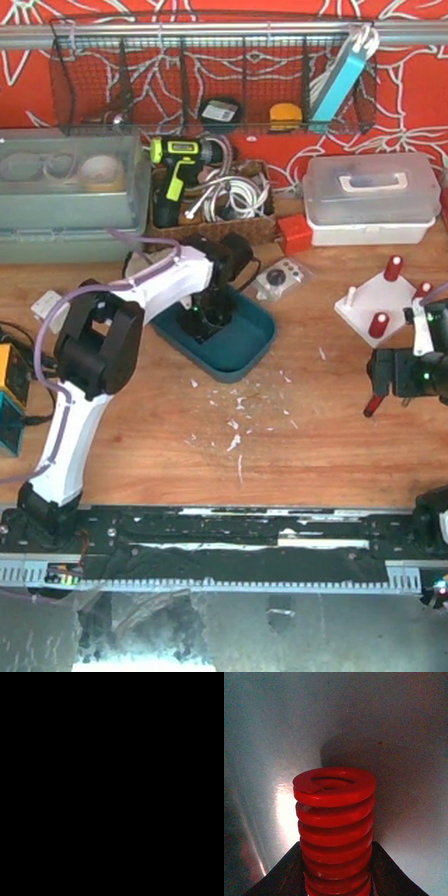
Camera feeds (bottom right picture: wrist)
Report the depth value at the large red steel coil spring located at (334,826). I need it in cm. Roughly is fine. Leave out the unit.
6
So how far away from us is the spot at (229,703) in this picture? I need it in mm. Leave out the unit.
82
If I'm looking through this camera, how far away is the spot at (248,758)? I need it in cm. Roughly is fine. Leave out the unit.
9
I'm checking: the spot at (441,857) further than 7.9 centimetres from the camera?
Yes
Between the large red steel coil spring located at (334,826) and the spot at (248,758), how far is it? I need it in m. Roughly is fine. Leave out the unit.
0.06
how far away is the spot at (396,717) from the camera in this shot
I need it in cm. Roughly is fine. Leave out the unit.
8
